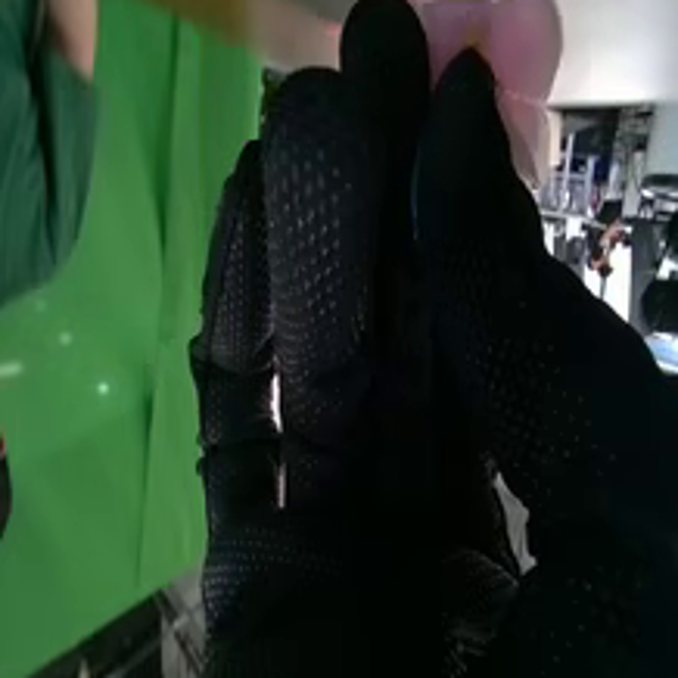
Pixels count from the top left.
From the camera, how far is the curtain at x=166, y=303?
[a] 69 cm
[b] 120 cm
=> [b]
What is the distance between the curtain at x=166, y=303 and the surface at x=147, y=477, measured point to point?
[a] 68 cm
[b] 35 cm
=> [b]
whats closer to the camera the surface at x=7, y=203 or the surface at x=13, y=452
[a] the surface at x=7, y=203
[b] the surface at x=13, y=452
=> [a]
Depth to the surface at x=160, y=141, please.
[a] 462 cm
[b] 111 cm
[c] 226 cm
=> [b]
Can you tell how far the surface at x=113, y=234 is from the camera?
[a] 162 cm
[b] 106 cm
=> [b]
